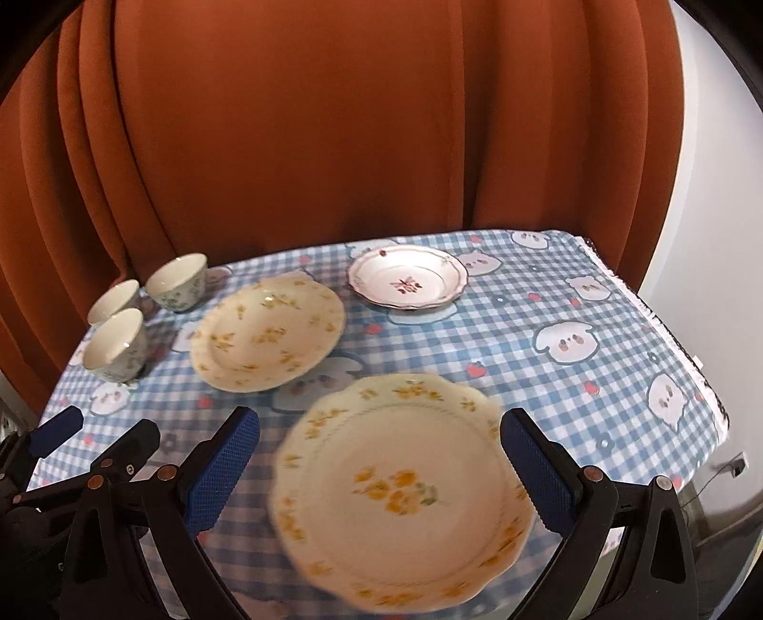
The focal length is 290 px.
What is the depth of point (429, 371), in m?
0.33
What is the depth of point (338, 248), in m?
0.55
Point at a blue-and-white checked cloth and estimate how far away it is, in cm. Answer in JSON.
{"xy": [544, 330], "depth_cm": 36.5}
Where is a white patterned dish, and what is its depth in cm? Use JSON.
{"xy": [266, 334], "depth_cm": 37.4}
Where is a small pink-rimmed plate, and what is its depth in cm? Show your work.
Location: (393, 276)
Edges: (348, 274), (467, 279)
Apparent size = sqrt((467 - 348)^2 + (279 - 274)^2) = 119 px
Physical size: about 17.5 cm
Depth = focal length * physical size / apparent size = 290 * 17.5 / 119 = 42.6 cm
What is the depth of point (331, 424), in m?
0.25
